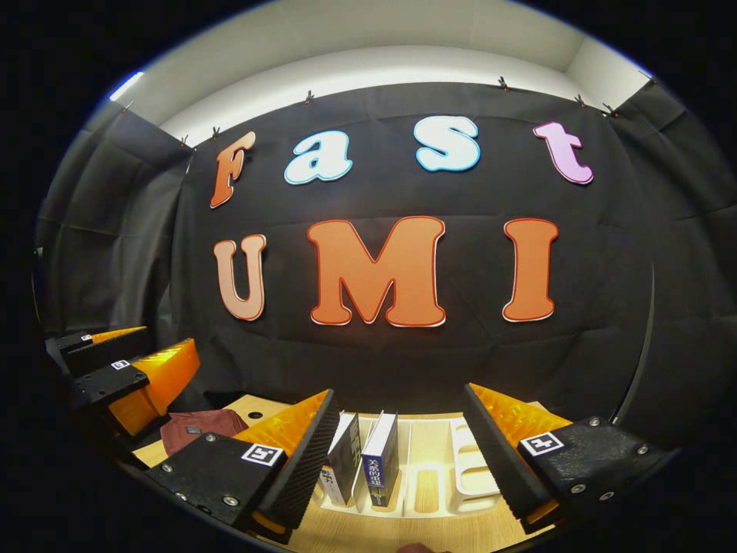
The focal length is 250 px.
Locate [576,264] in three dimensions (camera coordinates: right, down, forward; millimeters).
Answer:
(541, -41, 476)

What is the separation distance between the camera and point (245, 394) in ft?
2.598

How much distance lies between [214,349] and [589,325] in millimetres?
1297

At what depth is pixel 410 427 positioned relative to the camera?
39.7 centimetres

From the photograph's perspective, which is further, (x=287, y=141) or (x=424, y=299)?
(x=287, y=141)

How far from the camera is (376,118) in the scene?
637 mm

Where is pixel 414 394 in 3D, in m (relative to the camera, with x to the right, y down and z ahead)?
(0.132, 0.399, 0.650)

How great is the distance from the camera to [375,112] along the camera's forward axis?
2.104 feet

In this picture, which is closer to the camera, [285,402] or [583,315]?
[583,315]

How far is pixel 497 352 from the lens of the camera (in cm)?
56.1

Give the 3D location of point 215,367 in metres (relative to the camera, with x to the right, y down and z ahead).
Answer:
(-0.606, 0.390, 0.761)

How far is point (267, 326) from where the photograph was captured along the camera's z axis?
2.371 ft

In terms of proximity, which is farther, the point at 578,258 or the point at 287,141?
the point at 287,141

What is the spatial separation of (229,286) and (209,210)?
1.187ft

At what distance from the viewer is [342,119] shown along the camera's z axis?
672mm

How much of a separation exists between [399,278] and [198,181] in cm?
99.6

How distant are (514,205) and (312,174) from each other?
57.7 cm

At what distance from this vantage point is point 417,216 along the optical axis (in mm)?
576

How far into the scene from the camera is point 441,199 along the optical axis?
1.861ft

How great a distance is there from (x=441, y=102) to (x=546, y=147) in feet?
1.220

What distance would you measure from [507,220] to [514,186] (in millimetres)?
118
